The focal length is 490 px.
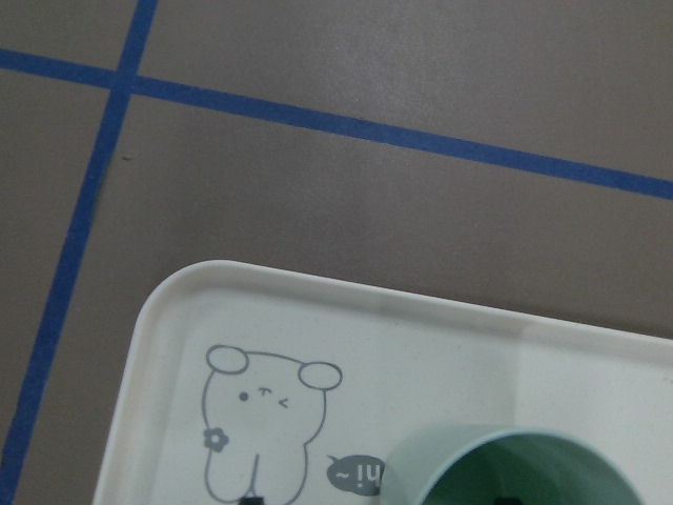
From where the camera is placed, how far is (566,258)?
24.6 centimetres

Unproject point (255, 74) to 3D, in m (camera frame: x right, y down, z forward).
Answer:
(-0.043, -0.093, 0.254)

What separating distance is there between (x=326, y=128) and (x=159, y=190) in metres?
0.089

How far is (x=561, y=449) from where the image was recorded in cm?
19.0

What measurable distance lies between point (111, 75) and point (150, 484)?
19.8 centimetres

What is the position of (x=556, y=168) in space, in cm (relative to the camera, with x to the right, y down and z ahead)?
(11.5, -4.3, 25.4)

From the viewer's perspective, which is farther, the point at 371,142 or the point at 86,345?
the point at 371,142

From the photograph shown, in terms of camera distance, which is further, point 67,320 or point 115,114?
point 115,114

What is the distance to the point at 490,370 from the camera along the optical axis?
0.751 feet

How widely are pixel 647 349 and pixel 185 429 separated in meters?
0.221

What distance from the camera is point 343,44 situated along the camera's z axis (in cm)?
26.1

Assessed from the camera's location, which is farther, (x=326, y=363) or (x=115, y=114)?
(x=115, y=114)

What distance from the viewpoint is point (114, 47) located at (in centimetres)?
25.2

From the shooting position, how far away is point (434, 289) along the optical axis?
238 mm

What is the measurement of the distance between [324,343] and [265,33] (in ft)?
0.545

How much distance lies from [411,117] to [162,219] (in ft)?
0.450

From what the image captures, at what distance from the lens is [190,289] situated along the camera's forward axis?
0.741 feet

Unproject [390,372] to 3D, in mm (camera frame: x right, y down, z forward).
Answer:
(25, 57, 226)

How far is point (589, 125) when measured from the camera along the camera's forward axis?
261mm

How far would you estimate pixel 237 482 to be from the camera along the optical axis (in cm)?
21.3

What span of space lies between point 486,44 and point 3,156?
256 millimetres
